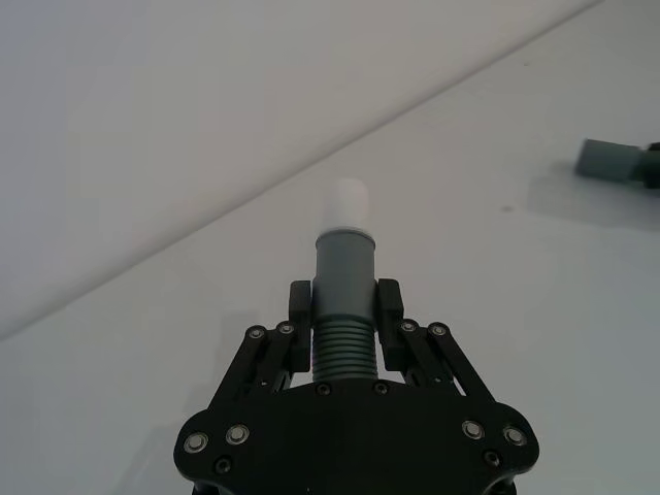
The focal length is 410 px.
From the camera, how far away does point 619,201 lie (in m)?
0.310

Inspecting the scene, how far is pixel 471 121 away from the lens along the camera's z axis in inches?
16.28

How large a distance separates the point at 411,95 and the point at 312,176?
0.507 feet

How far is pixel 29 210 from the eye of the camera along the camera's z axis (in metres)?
0.266

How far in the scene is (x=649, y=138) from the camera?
35.6 cm

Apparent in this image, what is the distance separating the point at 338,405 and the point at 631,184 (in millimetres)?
336

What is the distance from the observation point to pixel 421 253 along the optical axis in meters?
0.301

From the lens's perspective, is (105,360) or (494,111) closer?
(105,360)

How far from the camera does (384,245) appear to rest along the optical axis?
1.015 feet

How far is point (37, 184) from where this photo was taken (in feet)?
0.849

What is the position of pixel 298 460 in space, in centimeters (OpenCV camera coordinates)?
(-0.7, 4.6, 8.7)

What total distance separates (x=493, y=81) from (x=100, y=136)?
0.407m

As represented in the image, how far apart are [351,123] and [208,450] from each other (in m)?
0.363

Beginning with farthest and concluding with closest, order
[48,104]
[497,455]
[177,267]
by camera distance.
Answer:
1. [177,267]
2. [48,104]
3. [497,455]

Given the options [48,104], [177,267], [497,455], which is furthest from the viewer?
[177,267]

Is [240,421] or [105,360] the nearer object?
[240,421]

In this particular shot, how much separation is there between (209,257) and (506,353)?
227 mm

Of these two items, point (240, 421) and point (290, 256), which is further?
point (290, 256)

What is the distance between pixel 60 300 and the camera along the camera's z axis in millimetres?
322

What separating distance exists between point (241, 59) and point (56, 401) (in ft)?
0.872

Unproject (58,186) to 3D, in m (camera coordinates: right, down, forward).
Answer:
(-0.180, -0.042, 0.267)

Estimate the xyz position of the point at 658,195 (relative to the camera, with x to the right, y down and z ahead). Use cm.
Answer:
(25.4, -4.1, 30.9)

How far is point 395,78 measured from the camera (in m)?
0.409
